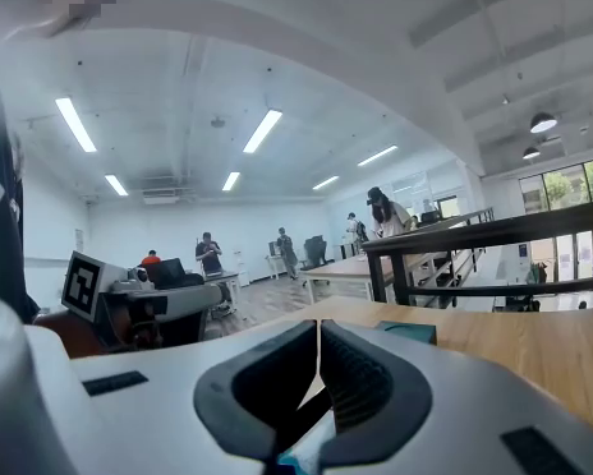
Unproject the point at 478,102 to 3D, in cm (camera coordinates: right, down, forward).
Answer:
(422.0, -319.5, 277.3)

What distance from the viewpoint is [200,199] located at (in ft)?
18.910

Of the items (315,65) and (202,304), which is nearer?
(202,304)

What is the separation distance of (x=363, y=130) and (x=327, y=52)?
15.044ft

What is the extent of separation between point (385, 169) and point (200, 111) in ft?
17.777

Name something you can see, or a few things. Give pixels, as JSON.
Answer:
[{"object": "lid", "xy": [405, 333]}]

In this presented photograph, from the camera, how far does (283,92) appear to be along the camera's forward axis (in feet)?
10.033

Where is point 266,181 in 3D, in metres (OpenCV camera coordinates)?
(-1.104, -1.990, 6.816)

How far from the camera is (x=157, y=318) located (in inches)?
6.64

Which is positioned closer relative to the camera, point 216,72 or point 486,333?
point 486,333

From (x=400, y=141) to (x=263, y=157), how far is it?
4.215m

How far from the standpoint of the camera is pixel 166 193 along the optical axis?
17.007 feet

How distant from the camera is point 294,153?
5.577 metres

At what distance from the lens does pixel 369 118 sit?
4.140 meters

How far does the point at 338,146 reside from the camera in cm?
549.1

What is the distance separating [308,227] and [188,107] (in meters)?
5.552

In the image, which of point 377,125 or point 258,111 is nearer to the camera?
point 258,111

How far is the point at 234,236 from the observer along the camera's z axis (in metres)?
6.446
